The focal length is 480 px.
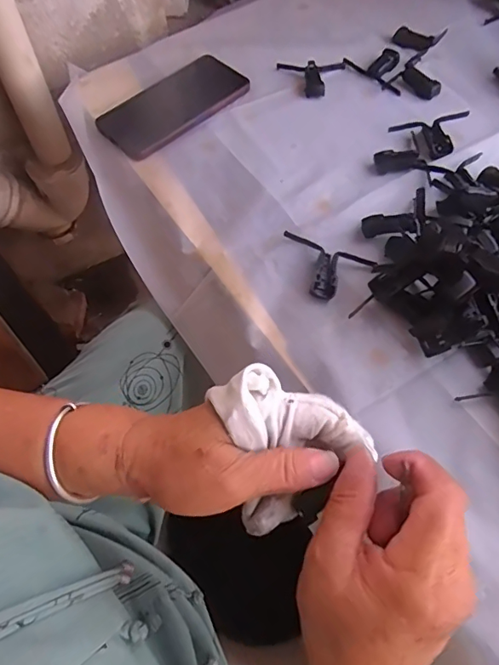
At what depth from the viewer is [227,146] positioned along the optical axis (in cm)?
49.7

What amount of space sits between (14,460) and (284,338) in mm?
214

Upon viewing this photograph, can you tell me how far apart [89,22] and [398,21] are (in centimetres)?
38.1

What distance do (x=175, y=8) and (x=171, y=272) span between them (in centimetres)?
45.7

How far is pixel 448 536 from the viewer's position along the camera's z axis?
0.201 metres

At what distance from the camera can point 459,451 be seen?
345 millimetres

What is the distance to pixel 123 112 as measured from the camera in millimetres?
518

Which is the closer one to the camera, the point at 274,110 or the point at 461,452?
the point at 461,452

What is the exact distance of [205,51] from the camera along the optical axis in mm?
566

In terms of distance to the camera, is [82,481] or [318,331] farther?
[318,331]

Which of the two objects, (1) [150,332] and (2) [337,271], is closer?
(2) [337,271]

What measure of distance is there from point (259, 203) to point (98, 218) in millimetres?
537

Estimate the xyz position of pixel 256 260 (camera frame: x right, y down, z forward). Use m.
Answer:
(0.006, -0.062, 0.417)

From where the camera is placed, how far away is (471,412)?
1.175 feet

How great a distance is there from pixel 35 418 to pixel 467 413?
11.75 inches

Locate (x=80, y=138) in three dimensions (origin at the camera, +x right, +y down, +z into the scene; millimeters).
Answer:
(-179, -206, 509)

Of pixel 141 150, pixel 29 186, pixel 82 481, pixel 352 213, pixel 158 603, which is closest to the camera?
pixel 82 481

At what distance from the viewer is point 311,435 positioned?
25.1 centimetres

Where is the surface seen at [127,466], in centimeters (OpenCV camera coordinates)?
(-6.4, 7.0, 25.2)

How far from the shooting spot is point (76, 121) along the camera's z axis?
51.5 centimetres

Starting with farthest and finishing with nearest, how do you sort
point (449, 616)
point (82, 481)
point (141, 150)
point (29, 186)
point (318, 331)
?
point (29, 186) → point (141, 150) → point (318, 331) → point (82, 481) → point (449, 616)

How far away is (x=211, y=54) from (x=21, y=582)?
55.8cm

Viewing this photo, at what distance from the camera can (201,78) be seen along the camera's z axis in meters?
0.540
